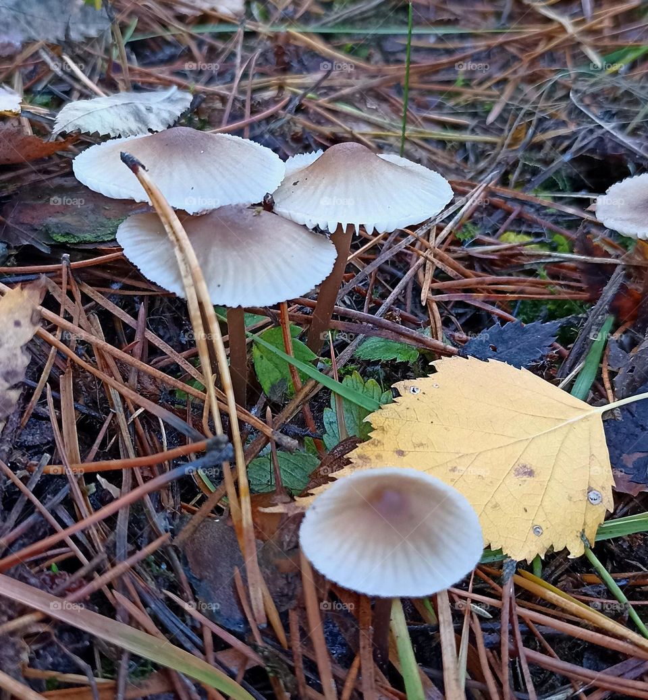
Tell me the distance from the viewpoint to the green grass blade at <321, 376>. ~13.9 cm
In this picture, how far from the camera is the forest debris at <500, 452>? ~12.9 cm
What distance is the white mushroom cap at <233, 255> from the camera at? ~13.0 cm
Camera-to-dark decaying leaf at <227, 556> range? ~12.2 cm
Find the distance between the mushroom stem at <329, 290> and the camera. ~15.1 cm
Depth difference? point <470, 429> vs. point <355, 549>. ~2.3 cm
Is point <499, 541> less than 20 cm out from the lens? yes
